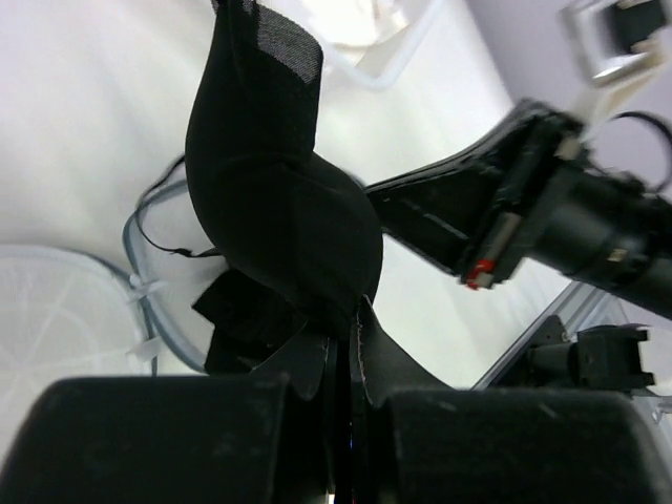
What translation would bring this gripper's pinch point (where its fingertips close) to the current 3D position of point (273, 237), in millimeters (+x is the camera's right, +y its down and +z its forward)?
(-22, -24, -21)

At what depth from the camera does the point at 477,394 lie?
0.033 m

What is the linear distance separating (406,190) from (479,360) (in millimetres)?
355

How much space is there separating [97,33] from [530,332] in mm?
620

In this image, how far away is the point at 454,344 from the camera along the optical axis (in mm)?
499

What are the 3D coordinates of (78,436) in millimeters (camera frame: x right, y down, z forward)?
(-20, 14, 31)

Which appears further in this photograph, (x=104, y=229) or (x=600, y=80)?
(x=104, y=229)

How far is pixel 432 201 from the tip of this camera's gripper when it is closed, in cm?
11.3

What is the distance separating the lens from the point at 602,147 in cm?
67.3

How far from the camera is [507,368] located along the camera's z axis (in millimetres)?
537

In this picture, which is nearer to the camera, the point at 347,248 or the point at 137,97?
the point at 347,248

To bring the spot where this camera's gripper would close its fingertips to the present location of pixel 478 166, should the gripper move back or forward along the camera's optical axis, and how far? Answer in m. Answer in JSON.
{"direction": "forward", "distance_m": 0.068}

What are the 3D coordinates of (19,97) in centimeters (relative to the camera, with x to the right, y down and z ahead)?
(-24.1, -11.6, 30.4)

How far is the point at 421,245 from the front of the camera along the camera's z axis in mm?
248

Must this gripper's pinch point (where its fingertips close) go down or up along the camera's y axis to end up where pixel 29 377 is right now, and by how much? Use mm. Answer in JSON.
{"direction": "down", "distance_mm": 64}

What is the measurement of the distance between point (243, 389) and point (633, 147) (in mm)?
790

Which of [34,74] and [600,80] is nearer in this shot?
[600,80]

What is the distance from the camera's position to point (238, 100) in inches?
5.16

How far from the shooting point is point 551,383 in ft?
0.110

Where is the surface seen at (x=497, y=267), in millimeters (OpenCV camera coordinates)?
(84, 8, 220)

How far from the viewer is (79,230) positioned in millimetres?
306

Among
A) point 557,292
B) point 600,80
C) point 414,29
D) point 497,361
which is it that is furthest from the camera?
point 557,292

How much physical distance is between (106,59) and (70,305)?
210mm

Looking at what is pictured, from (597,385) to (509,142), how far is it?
387 mm

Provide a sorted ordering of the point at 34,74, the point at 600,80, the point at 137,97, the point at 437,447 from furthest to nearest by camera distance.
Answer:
the point at 137,97 > the point at 34,74 > the point at 600,80 > the point at 437,447

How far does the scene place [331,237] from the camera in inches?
5.25
